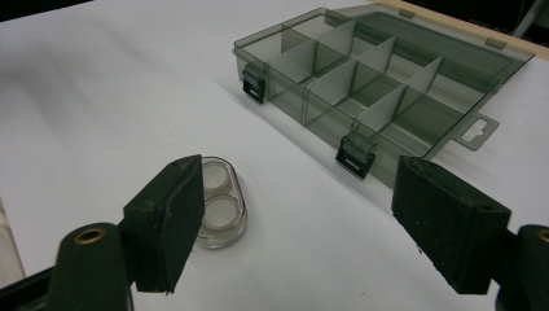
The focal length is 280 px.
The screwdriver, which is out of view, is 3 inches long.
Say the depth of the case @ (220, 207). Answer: Approx. 17.7 centimeters
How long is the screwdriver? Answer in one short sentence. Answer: The screwdriver is 3 inches long.
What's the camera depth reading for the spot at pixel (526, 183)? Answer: Approx. 21.1 centimeters
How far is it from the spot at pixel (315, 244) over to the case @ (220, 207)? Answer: Approx. 6.4 centimeters
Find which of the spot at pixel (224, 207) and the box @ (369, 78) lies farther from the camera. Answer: The box @ (369, 78)
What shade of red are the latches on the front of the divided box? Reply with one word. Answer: Black
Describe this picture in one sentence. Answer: Two dark gripper fingers reach over a white surface holding a small clear case with round sections and an open, see-through grey box divided into compartments.
